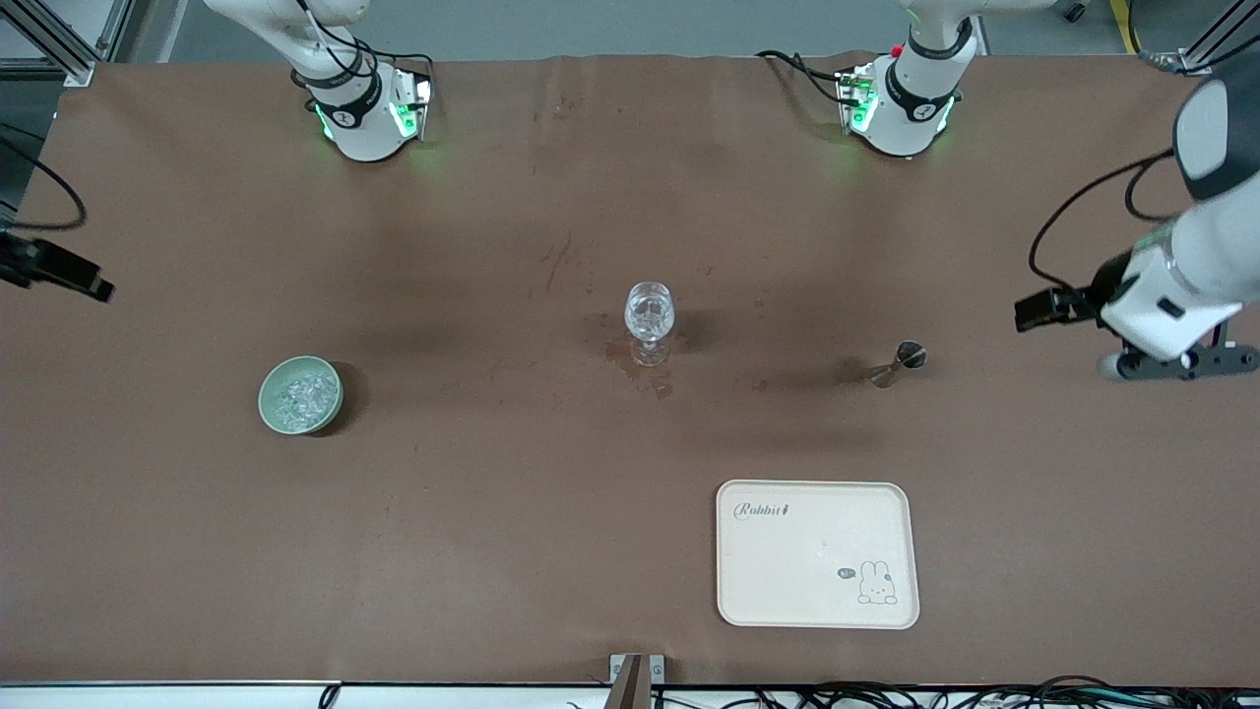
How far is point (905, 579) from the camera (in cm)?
99.7
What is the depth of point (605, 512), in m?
1.046
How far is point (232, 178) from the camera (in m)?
1.292
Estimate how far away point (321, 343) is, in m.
1.165
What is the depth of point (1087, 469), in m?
1.060
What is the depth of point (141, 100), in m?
1.359
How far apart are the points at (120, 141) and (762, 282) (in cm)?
132.8
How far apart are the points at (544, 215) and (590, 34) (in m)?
1.570
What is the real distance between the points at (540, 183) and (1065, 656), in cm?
117.5
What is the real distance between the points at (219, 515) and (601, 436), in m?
0.635
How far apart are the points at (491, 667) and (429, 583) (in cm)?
15.8
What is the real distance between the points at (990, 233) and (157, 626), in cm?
155.6
